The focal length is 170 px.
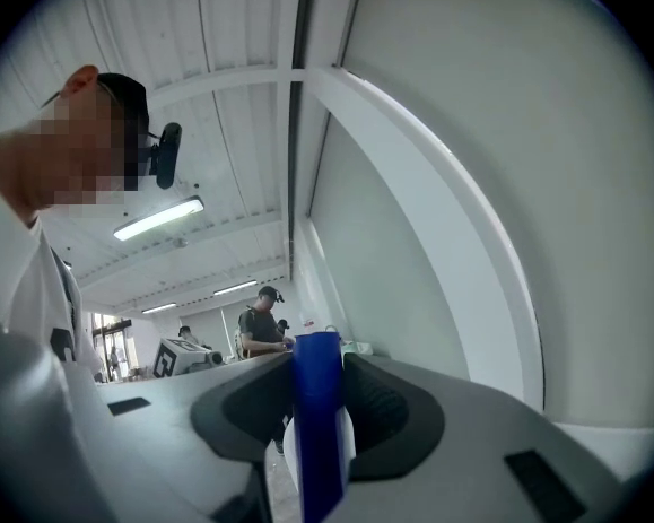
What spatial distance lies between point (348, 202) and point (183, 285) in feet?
13.783

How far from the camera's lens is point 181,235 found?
203.0cm

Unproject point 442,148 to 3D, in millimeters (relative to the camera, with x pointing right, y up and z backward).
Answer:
(427, 414, -491)

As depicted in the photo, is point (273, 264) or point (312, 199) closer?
point (312, 199)

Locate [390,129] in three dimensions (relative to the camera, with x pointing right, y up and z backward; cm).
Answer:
(23.5, 48.5, -51.3)

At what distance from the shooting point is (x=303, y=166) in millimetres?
1572

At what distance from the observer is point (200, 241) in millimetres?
2106

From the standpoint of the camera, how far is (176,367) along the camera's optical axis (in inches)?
6.14

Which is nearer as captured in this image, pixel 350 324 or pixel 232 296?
pixel 350 324

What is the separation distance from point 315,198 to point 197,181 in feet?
4.427

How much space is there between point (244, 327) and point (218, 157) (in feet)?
5.496

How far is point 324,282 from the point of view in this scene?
2.019m

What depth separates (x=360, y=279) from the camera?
138.5 cm

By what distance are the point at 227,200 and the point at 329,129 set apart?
1495mm

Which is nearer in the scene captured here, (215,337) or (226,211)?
(226,211)

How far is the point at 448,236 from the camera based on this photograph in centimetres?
44.9

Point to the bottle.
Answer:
(316,424)

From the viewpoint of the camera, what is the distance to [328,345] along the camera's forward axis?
0.101 m
